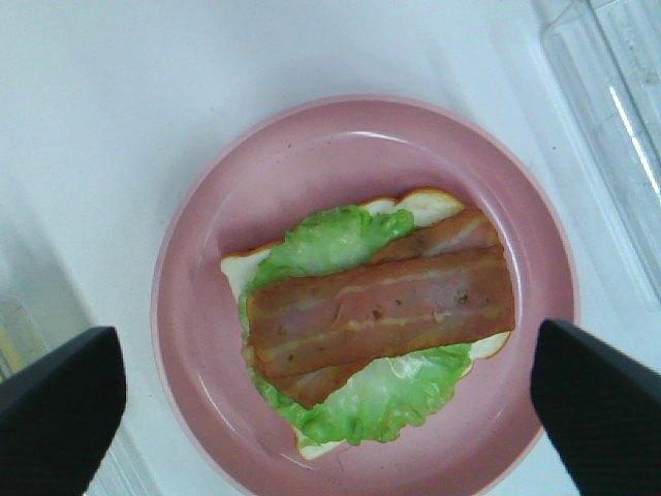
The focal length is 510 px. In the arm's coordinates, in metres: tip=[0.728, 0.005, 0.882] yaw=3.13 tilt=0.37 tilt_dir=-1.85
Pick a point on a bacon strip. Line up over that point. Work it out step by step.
Bacon strip: pixel (386, 309)
Going straight down, the gripper lands at: (296, 289)
Offset right in the image: about 0.042 m
Offset up in the image: about -0.009 m
Image right, in the arm's axes = (cos(yaw), sin(yaw)) = (cos(3.13), sin(3.13)) = (-1.000, 0.012)
Image up, in the arm's axes = (-sin(yaw), cos(yaw)) = (-0.012, -1.000)
Move = offset right * image right + offset up * image up = 0.042 * (-1.000, 0.012) + (-0.009) * (-0.012, -1.000) = (-0.042, 0.010) m
Target = tip + move = (0.728, 0.005) + (-0.042, 0.010) = (0.686, 0.015) m
Length of the move = sqrt((-0.042)^2 + 0.010^2) = 0.043 m
Lined up already (within 0.02 m)? 0.043 >= 0.02, so no
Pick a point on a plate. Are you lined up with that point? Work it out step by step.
Plate: pixel (343, 150)
Going straight down, the gripper lands at: (296, 289)
Offset right in the image: about 0.025 m
Offset up in the image: about 0.069 m
Image right, in the arm's axes = (cos(yaw), sin(yaw)) = (cos(3.13), sin(3.13)) = (-1.000, 0.012)
Image up, in the arm's axes = (-sin(yaw), cos(yaw)) = (-0.012, -1.000)
Move = offset right * image right + offset up * image up = 0.025 * (-1.000, 0.012) + 0.069 * (-0.012, -1.000) = (-0.026, -0.069) m
Target = tip + move = (0.728, 0.005) + (-0.026, -0.069) = (0.702, -0.064) m
Length of the move = sqrt((-0.026)^2 + (-0.069)^2) = 0.074 m
Lined up (within 0.02 m)? 0.074 >= 0.02, so no
